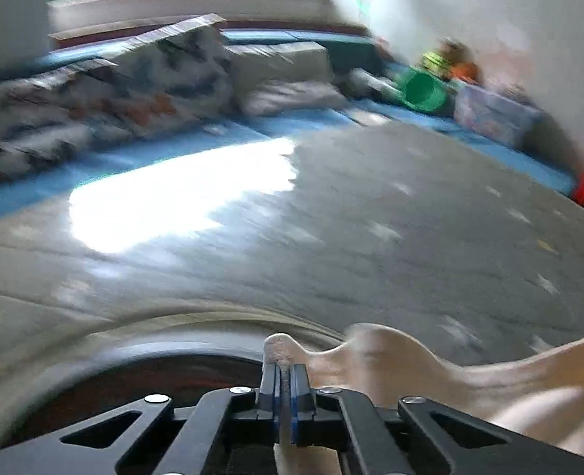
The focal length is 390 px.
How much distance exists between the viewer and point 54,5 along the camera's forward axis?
1675 millimetres

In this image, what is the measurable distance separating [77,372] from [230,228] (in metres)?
0.175

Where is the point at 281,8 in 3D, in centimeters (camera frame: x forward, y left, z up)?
(261.1, 7.4, 177.9)

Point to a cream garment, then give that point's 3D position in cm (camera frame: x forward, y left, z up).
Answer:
(391, 366), at (16.1, -4.5, -5.7)

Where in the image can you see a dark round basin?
(158, 371)

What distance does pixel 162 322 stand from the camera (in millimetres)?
232

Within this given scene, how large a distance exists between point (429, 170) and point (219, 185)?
0.893 ft

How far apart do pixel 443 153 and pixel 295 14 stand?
2713 mm

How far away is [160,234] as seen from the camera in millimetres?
310

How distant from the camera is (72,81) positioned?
132.0 centimetres

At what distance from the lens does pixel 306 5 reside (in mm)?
2724

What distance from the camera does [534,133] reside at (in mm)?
1837

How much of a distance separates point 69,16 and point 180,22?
0.702m

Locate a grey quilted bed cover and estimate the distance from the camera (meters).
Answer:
(334, 237), 0.326 meters

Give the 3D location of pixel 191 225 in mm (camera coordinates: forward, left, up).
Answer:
(326, 86, 12)

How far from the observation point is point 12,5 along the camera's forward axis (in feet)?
3.769

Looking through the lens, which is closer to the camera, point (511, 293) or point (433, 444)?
point (433, 444)

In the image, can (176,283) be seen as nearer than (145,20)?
Yes

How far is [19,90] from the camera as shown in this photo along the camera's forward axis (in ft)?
3.948

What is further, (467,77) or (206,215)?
(467,77)
